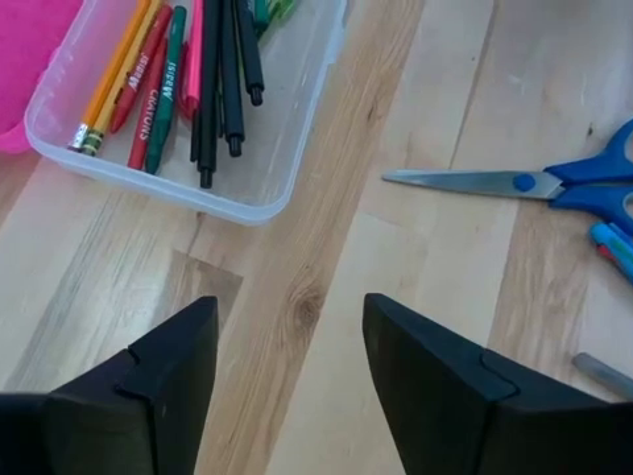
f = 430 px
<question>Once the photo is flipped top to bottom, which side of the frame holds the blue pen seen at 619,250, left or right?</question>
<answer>Right</answer>
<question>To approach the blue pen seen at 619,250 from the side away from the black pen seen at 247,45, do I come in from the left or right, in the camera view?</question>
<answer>Right</answer>
